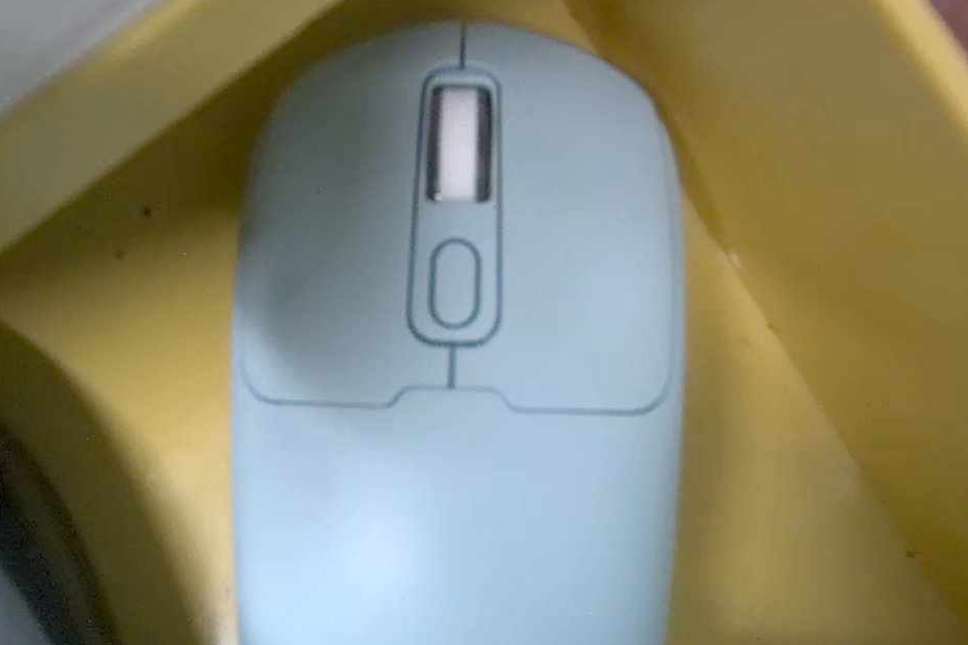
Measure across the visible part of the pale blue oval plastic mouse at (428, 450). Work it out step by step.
Actual size: about 5.2 cm
Edge pixels: (234, 450), (679, 450)
Apparent size = 679 - 234 = 445 px
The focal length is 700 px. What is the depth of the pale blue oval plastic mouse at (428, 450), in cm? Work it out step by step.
Distance from the camera = focal length * actual size / apparent size = 700 * 5.2 / 445 = 8.2 cm
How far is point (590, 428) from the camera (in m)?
0.077
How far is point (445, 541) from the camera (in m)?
0.075
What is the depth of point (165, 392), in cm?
11.5
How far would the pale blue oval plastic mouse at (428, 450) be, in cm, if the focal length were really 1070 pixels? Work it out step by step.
Distance from the camera = focal length * actual size / apparent size = 1070 * 5.2 / 445 = 12.5 cm
